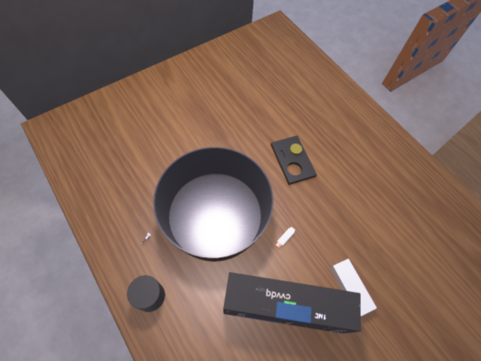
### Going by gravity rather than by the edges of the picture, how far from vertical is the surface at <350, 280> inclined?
90°.

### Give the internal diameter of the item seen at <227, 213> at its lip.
186mm.

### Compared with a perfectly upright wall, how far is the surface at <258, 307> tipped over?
90°.

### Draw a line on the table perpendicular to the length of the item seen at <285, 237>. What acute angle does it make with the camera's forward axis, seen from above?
47°.

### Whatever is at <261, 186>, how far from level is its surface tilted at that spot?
81°.

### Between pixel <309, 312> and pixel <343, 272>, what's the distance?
117mm.

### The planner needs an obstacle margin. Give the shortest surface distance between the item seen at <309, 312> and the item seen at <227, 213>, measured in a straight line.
24mm.

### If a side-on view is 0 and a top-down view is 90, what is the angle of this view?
64°.

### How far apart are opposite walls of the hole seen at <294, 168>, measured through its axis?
29mm.

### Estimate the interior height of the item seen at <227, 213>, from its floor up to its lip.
75mm.

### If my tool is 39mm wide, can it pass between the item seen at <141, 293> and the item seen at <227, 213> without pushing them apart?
Yep.

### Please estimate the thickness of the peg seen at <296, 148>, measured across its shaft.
23mm.

